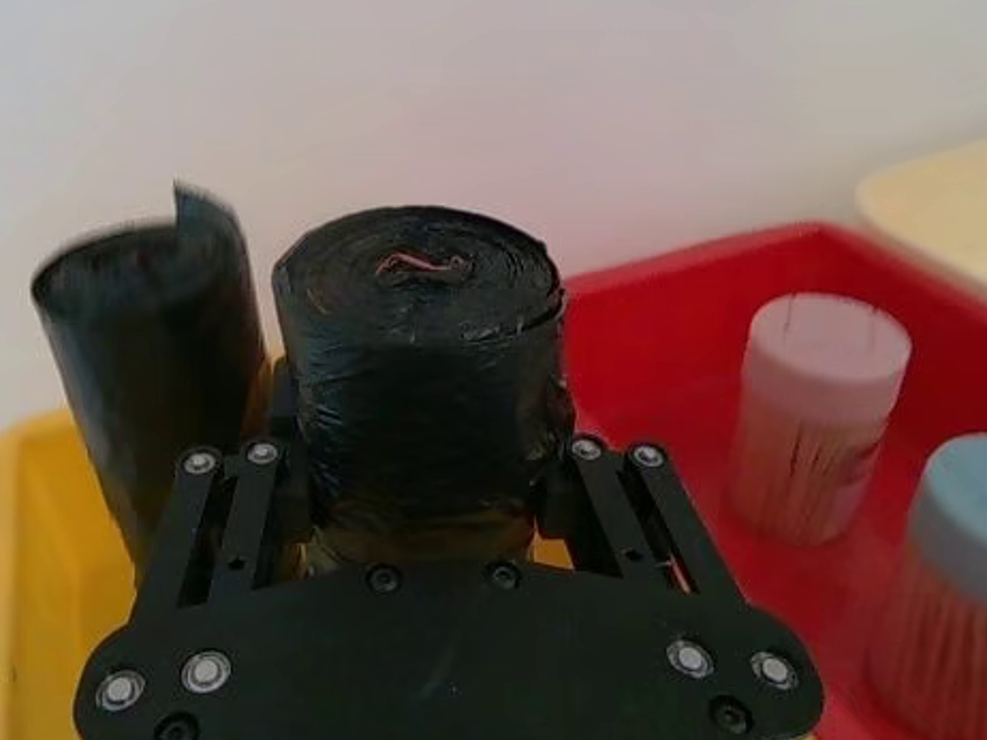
Query: What's the biggest dimension of the pink-lidded jar at (825,360)?
Result: about 3.6 inches
Query: I'm wondering how far the yellow bin at (56,589) is from the pink-lidded jar at (825,360).
Result: about 10.6 inches
Query: Give the depth of the pink-lidded jar at (825,360) relative to the camera.
Result: about 10.8 inches
